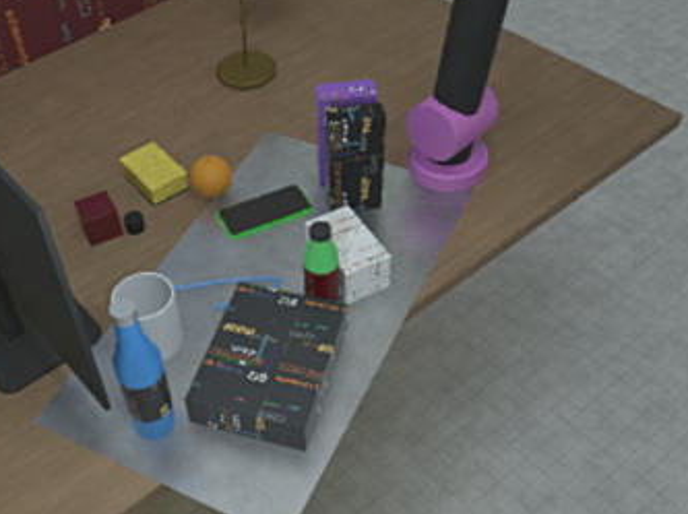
Q: Along the viewing direction, how far away is pixel column 120, row 310 in millimetres?
A: 954 millimetres
Q: Can you tell me which is farther away, the phone at column 265, row 211 or the bottle at column 321, row 263?
A: the phone
Q: Give me the depth of pixel column 149, row 387. Use millimetres.
A: 1025 millimetres
